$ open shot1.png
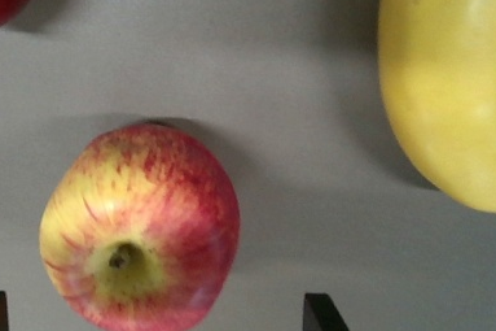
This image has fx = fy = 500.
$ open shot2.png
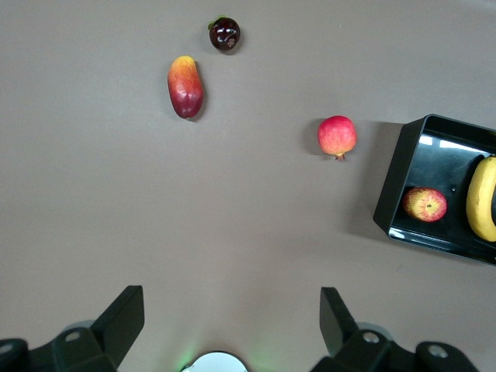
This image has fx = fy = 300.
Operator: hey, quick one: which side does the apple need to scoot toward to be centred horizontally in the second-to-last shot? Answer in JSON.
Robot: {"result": "right"}
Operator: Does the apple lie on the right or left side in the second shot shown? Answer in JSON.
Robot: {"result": "right"}
